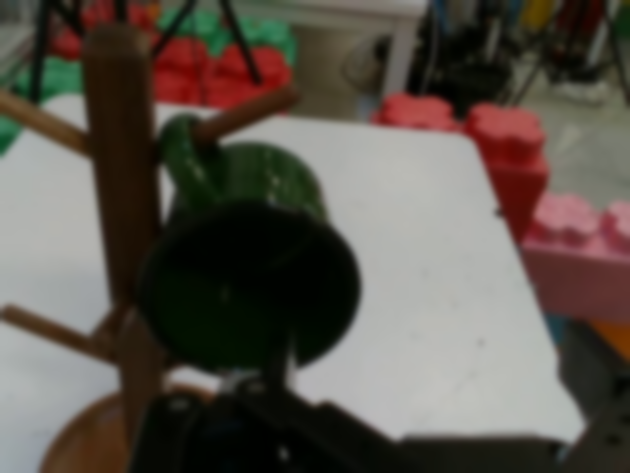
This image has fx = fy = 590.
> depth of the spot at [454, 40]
2.11m.
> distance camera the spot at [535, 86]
2.53m.
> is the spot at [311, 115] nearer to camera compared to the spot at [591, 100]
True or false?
True.
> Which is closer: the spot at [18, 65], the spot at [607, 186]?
The spot at [18, 65].
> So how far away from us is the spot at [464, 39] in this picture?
2.13m.
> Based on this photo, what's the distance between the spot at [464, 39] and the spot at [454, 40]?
0.05m.
